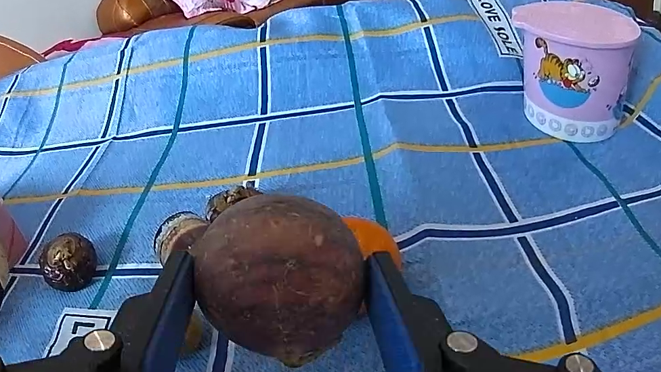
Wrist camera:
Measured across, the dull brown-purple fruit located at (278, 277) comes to 4.6 cm.
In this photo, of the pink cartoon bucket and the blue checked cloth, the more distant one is the pink cartoon bucket.
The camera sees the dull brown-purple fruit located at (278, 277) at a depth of 9.9 cm.
